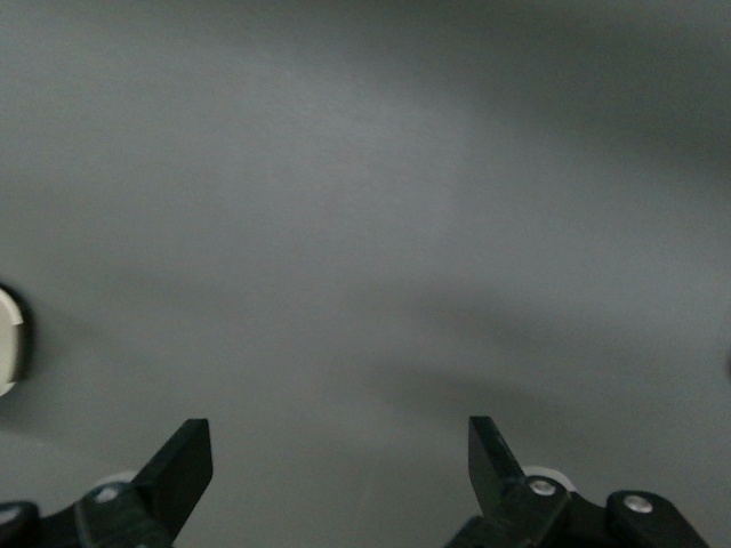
* **pixel (x=528, y=136)–pixel (x=270, y=356) distance (mm):** 329
* **foreground pick, pixel (x=248, y=421) vs pixel (x=659, y=268):** pixel (x=659, y=268)
* **pixel (x=528, y=136) range from camera (mm):** 396
* **true distance pixel (x=407, y=402) to pixel (x=659, y=268) (mm):** 269
* **depth at pixel (x=394, y=218) (mm):** 422
* **sensor-to-pixel (x=283, y=338) distance (mm):** 456
* **pixel (x=407, y=402) depth from viewpoint (mm):** 452
